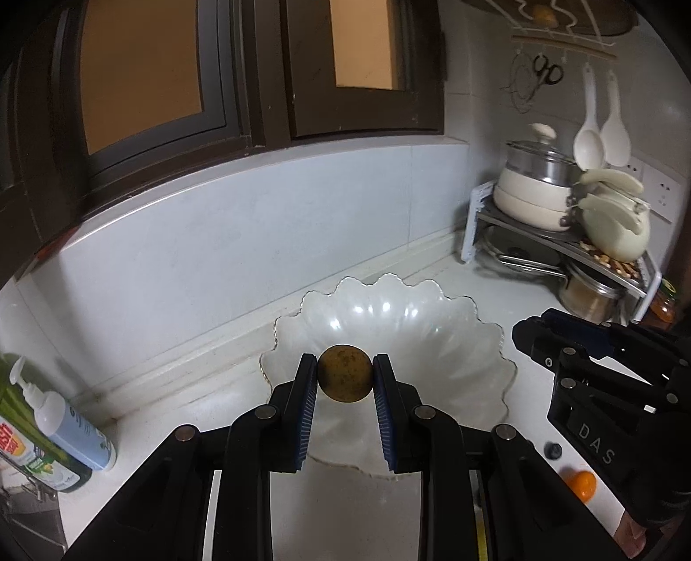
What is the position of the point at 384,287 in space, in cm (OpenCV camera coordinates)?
(5.7, 1.0, 39.4)

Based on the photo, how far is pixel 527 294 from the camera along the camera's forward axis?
44.8 cm

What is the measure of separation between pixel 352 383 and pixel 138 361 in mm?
333

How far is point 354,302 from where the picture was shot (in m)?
0.386

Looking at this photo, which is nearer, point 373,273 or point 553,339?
point 553,339

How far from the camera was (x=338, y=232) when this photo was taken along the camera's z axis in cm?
38.9

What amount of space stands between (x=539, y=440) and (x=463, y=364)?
5.88 inches

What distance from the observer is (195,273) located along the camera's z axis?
284 mm

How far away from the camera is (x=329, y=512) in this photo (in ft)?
0.630

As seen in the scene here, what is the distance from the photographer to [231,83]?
0.308 meters

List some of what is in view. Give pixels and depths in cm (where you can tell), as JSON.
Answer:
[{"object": "white scalloped bowl", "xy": [475, 346], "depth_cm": 30.8}, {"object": "small dark berry", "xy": [554, 451]}, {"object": "green dish soap bottle", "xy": [22, 443]}, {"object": "round brown speckled fruit", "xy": [345, 379], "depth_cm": 10.6}, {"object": "white countertop", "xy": [153, 426], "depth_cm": 25.8}, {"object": "white pump bottle", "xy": [62, 421]}]

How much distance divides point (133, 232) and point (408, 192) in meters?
0.406

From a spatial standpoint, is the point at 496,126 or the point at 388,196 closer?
the point at 388,196

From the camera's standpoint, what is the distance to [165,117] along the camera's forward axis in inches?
11.07

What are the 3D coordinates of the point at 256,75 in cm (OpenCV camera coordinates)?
(-11.8, -27.6, 27.0)

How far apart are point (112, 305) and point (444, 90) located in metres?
0.688

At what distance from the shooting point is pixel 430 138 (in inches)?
17.94

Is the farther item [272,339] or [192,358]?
[272,339]
